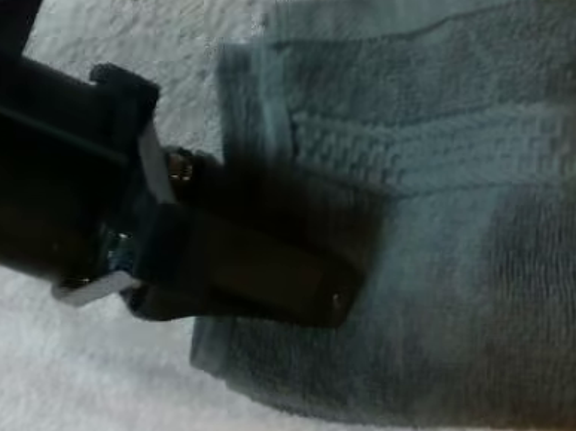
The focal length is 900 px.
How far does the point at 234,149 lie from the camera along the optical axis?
34.5 cm

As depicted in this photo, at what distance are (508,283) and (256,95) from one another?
0.119 metres

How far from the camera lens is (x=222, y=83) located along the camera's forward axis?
1.177 ft

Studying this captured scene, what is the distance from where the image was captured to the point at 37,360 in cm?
39.0

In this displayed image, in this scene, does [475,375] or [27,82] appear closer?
[27,82]

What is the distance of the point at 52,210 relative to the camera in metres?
0.246

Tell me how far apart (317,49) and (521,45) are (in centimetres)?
7.4

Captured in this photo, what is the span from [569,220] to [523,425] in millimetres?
67

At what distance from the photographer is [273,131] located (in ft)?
1.109

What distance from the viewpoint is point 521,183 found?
301 millimetres

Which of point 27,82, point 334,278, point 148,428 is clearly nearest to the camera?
point 27,82

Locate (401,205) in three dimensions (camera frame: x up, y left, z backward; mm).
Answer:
(3, -40, -322)

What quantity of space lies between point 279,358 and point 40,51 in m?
0.193

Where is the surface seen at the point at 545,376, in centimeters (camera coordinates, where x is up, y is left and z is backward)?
(-5.1, -8.1, -28.7)

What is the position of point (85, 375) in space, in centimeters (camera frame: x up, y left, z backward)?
(-6.8, 8.5, -37.9)

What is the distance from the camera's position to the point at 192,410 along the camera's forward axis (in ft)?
1.173

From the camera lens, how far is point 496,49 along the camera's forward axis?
1.028 ft

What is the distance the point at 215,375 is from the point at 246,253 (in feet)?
0.271

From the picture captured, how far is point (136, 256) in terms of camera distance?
0.787 feet

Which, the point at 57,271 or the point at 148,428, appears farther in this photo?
the point at 148,428

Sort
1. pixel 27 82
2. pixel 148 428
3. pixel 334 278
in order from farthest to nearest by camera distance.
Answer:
pixel 148 428
pixel 334 278
pixel 27 82

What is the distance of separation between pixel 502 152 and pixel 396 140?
3.8 centimetres

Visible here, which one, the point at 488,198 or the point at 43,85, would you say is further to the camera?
the point at 488,198
